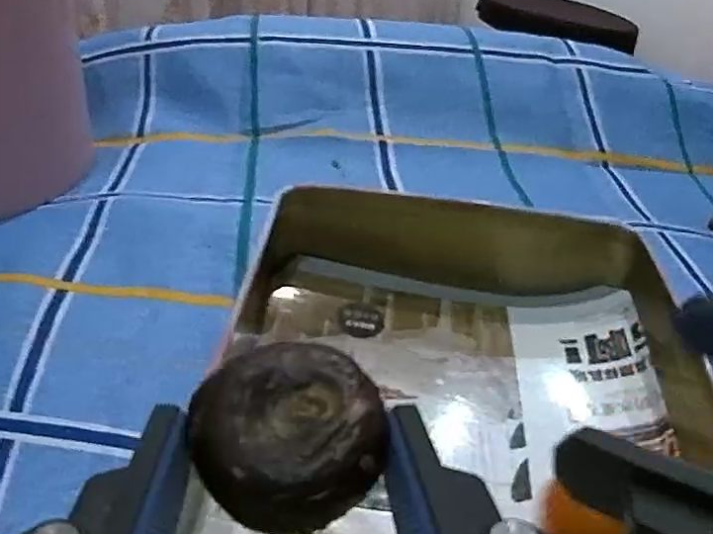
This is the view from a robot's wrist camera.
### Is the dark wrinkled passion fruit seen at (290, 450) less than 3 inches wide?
Yes.

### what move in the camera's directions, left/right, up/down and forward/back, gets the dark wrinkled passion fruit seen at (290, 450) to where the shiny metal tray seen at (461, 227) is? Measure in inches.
right 2.7 / up 1.9 / forward 5.0

